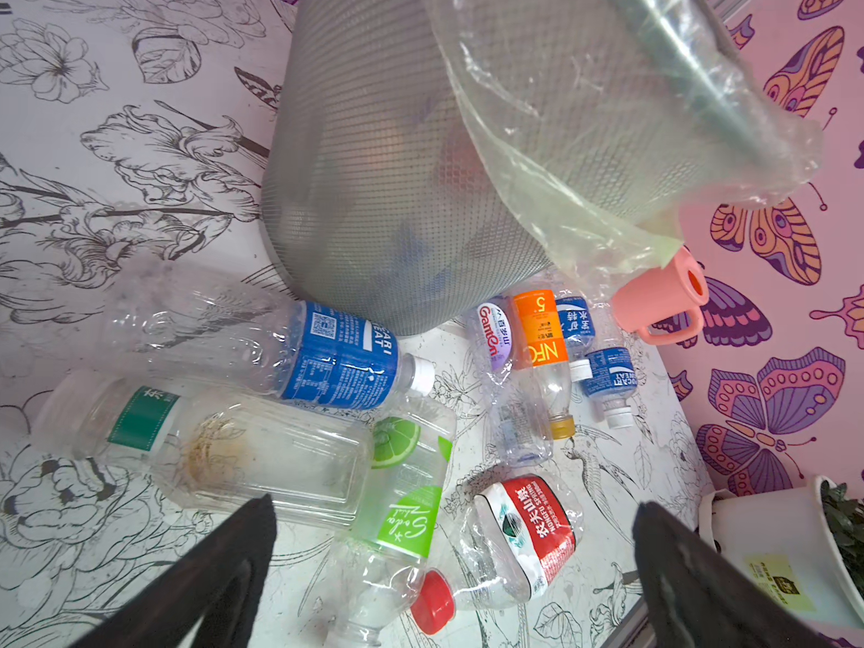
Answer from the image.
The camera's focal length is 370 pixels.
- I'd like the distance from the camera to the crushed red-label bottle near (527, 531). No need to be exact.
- 31 centimetres
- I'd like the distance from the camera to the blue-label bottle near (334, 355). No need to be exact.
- 24 centimetres
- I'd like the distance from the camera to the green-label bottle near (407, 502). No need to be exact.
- 24 centimetres
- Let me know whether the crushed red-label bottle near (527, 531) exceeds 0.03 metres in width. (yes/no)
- Yes
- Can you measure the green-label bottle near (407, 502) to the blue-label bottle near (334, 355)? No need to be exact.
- 10 centimetres
